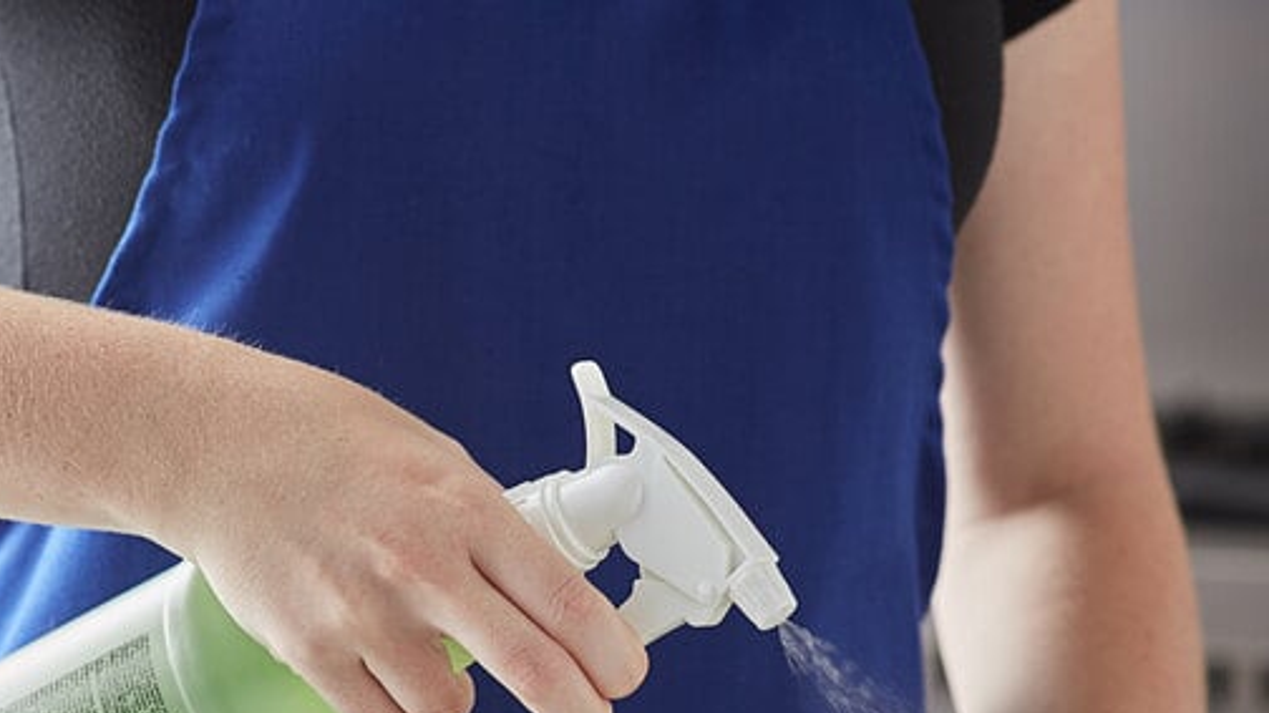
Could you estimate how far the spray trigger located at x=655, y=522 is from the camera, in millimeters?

1137 mm.

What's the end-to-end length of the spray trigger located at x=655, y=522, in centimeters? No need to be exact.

9 cm.

